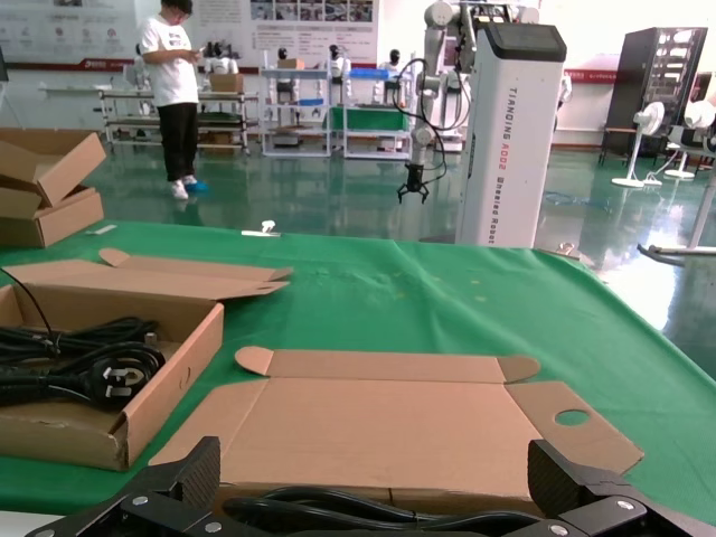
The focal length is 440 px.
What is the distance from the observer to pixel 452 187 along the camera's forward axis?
3946 millimetres

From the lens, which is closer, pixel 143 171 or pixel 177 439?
pixel 177 439

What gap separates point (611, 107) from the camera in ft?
16.293

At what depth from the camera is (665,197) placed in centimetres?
399.0

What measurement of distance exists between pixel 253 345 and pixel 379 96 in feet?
15.003

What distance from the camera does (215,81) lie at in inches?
173.81

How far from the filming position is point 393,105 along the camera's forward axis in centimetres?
445.1

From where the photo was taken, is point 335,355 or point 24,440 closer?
point 24,440

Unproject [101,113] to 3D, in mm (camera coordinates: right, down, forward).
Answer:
(-2843, -1720, 4769)

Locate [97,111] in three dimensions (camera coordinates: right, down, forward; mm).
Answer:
(-2875, -1742, 4761)

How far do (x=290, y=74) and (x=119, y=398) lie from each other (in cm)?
468.5

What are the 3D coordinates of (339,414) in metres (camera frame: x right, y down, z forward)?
(-0.017, 0.124, 0.377)

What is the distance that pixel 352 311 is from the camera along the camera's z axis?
58.3 centimetres

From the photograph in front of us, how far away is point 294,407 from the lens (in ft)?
1.264

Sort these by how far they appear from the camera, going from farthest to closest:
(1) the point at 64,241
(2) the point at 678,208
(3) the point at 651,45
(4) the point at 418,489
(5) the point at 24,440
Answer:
(3) the point at 651,45, (2) the point at 678,208, (1) the point at 64,241, (5) the point at 24,440, (4) the point at 418,489

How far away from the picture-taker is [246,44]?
4737mm

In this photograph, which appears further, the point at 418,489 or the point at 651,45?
the point at 651,45

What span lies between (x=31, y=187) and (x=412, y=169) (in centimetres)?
149.1

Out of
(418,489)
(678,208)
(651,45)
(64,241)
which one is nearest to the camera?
(418,489)

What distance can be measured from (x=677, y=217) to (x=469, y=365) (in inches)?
153.26

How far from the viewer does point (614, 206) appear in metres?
3.666

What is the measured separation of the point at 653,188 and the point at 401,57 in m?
2.909

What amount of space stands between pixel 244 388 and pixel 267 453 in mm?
115
